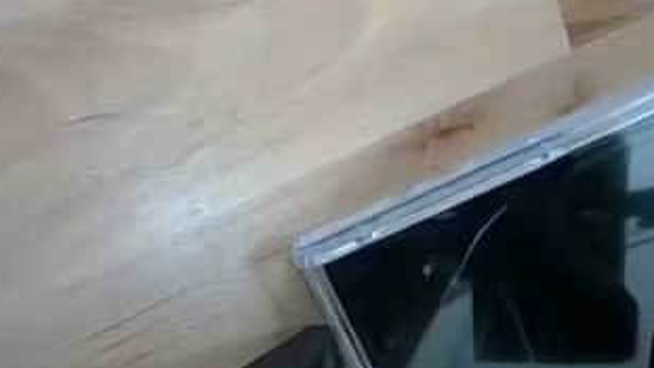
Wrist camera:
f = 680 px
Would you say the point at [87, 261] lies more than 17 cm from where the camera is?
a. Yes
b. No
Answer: b
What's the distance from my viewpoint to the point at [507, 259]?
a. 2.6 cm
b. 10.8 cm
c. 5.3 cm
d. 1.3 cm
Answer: b
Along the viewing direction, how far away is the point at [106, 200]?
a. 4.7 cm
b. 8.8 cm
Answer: b
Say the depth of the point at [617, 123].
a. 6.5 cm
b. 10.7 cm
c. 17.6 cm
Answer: b
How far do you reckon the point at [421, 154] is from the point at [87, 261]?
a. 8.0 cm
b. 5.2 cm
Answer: b
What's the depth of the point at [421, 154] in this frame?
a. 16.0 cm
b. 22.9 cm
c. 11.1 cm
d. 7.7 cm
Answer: c
